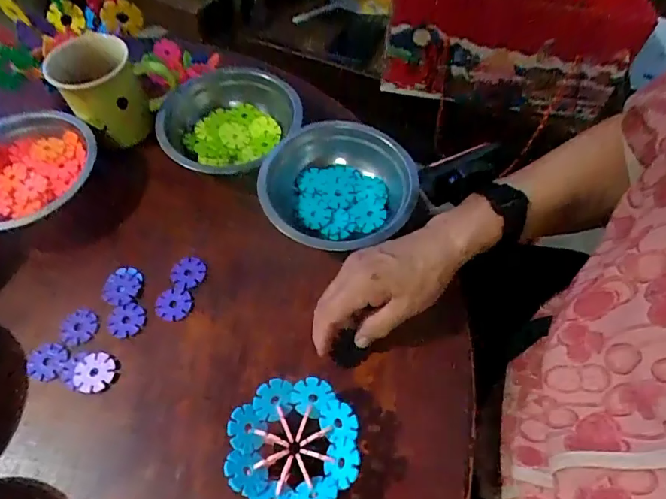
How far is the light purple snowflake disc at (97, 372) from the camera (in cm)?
37.9
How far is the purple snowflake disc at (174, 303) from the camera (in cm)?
40.9
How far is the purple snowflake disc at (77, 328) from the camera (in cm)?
39.9
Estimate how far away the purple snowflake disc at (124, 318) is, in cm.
40.2
